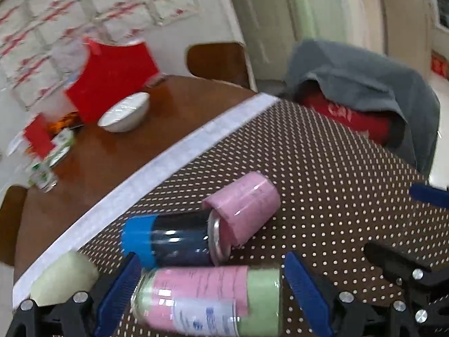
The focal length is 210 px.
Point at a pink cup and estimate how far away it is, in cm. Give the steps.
Location: (245, 204)
Opposite edges: (229, 184), (261, 226)
Span in pixels = √((261 - 229)² + (226 - 184)²) = 53 px
Real span ≈ 5.9 cm
Depth = focal length × real span / span in pixels = 210 × 5.9 / 53 = 23.4 cm
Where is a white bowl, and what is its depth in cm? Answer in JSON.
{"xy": [120, 121], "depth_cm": 50.4}
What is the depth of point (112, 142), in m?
0.550
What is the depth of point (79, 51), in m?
0.678
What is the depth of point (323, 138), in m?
0.304
